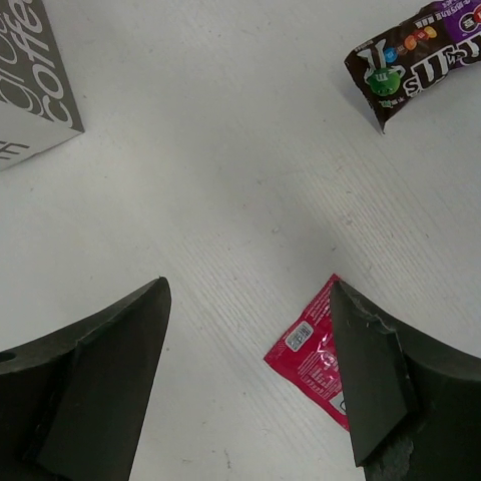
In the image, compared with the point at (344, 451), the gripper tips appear higher.
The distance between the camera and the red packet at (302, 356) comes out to 30.1 cm.
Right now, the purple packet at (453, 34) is 22.6 cm from the gripper tips.
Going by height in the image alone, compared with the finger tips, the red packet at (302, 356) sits lower.
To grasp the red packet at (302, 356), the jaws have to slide right.
